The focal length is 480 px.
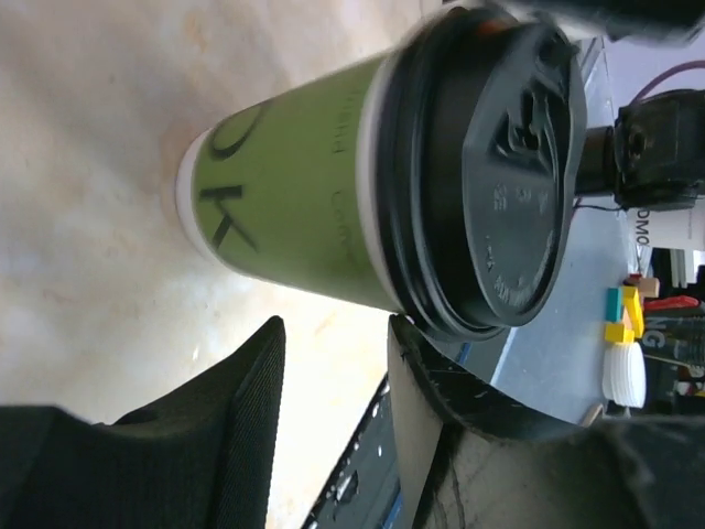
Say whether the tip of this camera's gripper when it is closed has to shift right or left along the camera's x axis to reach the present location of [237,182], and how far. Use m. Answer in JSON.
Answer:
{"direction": "left", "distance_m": 0.029}

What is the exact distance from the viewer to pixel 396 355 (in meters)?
0.125

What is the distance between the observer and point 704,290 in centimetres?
127.2

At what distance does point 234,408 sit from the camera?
77 mm

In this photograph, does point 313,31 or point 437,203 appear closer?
point 437,203

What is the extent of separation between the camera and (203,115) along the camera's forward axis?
18.6 centimetres

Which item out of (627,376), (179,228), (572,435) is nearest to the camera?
(572,435)

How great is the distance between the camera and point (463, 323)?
0.396ft

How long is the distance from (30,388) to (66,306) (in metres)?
0.027

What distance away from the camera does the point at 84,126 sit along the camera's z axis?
151mm

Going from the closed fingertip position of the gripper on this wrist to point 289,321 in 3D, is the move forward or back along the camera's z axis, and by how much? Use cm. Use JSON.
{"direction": "forward", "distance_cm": 7.8}

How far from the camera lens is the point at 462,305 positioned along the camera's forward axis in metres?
0.115

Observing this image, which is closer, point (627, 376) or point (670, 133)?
point (670, 133)

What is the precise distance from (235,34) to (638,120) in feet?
1.087

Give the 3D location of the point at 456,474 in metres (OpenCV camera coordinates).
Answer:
(0.014, 0.028, 0.063)

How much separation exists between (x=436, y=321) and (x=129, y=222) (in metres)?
0.114

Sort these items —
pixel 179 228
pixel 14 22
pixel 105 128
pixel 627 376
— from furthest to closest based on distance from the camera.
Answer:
pixel 627 376 → pixel 179 228 → pixel 105 128 → pixel 14 22

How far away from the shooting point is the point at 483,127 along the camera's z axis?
0.339ft

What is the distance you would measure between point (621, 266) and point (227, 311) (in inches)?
30.68

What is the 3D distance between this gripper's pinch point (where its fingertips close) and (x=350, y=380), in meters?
0.125

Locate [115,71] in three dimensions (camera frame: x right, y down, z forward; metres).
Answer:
(-0.081, -0.066, 0.158)

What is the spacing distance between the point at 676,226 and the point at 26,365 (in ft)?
2.927

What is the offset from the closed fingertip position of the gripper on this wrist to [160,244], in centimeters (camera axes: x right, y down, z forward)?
(-6.6, -2.7, 2.5)

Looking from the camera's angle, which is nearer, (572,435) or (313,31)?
(572,435)

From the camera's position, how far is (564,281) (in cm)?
54.8

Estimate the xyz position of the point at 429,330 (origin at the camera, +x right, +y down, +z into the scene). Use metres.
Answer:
(0.019, 0.016, 0.121)
